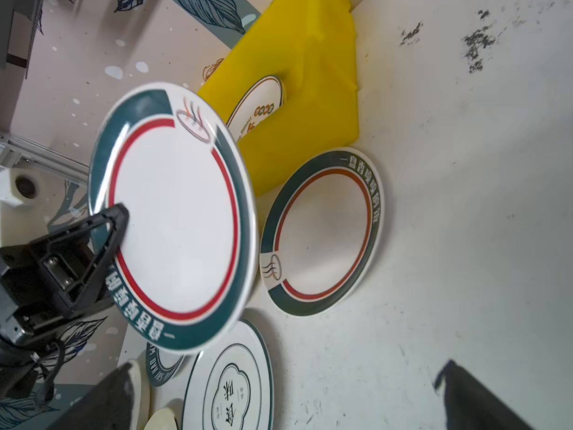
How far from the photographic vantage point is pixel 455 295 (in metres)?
0.227

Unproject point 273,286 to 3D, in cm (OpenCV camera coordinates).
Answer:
(-1.5, 7.8, 36.9)

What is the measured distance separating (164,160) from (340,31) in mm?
288

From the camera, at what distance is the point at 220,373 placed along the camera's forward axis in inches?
16.05

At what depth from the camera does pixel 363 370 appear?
0.263 m

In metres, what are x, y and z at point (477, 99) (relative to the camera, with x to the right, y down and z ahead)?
(0.164, -0.093, 0.264)

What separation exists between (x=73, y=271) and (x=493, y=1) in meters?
0.436

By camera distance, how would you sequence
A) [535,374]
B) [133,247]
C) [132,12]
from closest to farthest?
1. [535,374]
2. [133,247]
3. [132,12]

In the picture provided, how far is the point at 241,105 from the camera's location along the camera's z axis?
0.583 metres

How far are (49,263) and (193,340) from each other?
5.40 inches

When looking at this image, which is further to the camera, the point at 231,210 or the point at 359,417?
the point at 359,417

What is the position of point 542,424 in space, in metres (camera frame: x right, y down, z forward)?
(0.140, 0.107, 0.172)

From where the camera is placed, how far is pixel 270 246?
0.405 meters

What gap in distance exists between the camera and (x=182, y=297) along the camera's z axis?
23.4 cm

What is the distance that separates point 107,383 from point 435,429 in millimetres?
212

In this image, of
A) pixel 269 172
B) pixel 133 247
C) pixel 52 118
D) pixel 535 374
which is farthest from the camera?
pixel 52 118

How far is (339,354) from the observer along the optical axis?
11.27 inches

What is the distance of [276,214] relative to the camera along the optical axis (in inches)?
16.37

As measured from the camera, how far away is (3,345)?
25.4 centimetres

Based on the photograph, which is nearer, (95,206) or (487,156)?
(487,156)

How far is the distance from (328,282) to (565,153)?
209 millimetres

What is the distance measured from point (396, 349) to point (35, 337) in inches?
10.72

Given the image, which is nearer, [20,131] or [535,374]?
[535,374]
